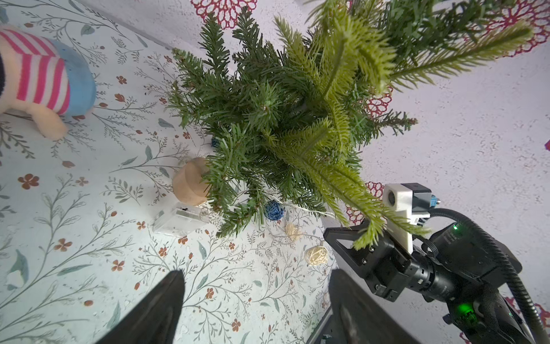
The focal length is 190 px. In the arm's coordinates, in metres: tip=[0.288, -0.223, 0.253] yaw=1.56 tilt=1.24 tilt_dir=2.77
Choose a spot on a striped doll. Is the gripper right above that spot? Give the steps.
Striped doll: pixel (46, 79)
Where the gripper would land: (118, 301)
Error right in the picture: about -0.161 m
Error up in the picture: about 0.192 m
Picture right, in the arm's axes = (cos(yaw), sin(yaw)) = (cos(1.56), sin(1.56)) = (0.011, 1.000)
Picture up, in the arm's axes = (-sin(yaw), cos(yaw)) = (-1.000, 0.011)
Move = error right * picture right + error up * picture up = -0.161 * (0.011, 1.000) + 0.192 * (-1.000, 0.011) = (-0.194, -0.159) m
Goal = tip + move = (0.288, -0.223) + (-0.194, -0.159) = (0.094, -0.382) m
Distance to move = sqrt((-0.194)^2 + (-0.159)^2) = 0.251 m
Lined up (within 0.02 m)? 0.251 >= 0.02, so no
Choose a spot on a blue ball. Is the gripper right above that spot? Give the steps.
Blue ball: pixel (273, 211)
Where the gripper would land: (118, 301)
Error right in the picture: about 0.275 m
Error up in the picture: about 0.191 m
Picture right, in the arm's axes = (cos(yaw), sin(yaw)) = (cos(1.56), sin(1.56)) = (0.011, 1.000)
Picture up, in the arm's axes = (-sin(yaw), cos(yaw)) = (-1.000, 0.011)
Move = error right * picture right + error up * picture up = 0.275 * (0.011, 1.000) + 0.191 * (-1.000, 0.011) = (-0.188, 0.277) m
Goal = tip + move = (0.288, -0.223) + (-0.188, 0.277) = (0.100, 0.054) m
Distance to move = sqrt((-0.188)^2 + 0.277^2) = 0.335 m
Lined up (within 0.02 m)? 0.335 >= 0.02, so no
